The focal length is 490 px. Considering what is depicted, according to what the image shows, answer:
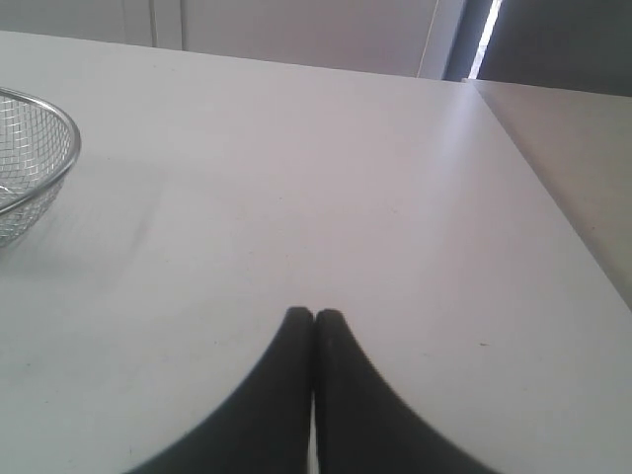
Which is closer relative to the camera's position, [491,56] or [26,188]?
[26,188]

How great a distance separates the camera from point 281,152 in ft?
1.61

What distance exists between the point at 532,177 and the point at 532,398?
0.27 m

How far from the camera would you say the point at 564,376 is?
0.30m

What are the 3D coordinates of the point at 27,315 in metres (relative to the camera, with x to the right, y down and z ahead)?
(-0.180, 0.061, 0.308)

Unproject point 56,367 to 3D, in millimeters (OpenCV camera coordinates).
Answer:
(-147, 85, 280)

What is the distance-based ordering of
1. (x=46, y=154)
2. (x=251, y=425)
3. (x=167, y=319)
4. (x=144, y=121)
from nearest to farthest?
(x=251, y=425) → (x=167, y=319) → (x=46, y=154) → (x=144, y=121)

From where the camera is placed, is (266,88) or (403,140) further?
(266,88)

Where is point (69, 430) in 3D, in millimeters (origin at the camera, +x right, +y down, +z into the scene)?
(-125, 108, 251)

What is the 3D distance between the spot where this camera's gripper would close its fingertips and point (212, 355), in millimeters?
191

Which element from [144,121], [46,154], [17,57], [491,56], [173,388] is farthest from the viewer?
[491,56]

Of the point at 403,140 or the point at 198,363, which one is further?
the point at 403,140

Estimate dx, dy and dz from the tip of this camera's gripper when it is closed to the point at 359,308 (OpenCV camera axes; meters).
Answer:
(0.029, 0.028, 0.213)

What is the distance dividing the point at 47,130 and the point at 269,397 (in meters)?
0.38

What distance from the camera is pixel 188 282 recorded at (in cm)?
34.0

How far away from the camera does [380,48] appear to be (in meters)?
1.00

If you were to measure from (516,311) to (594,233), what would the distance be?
0.528 ft

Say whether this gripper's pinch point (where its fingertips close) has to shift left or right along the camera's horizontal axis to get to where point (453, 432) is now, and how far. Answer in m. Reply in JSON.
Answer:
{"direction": "right", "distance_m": 0.074}

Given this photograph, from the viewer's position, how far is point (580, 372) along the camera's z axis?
307 millimetres

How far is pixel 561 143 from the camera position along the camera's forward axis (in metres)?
0.59

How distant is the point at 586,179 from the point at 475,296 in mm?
264

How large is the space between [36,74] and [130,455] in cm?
49.8

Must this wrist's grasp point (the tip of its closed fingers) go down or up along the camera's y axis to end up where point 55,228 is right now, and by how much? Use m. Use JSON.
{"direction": "up", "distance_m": 0.026}

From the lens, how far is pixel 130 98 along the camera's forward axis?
553 millimetres

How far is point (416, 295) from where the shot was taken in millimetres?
347

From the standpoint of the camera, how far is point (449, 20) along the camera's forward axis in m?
0.98

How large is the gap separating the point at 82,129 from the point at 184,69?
188 mm
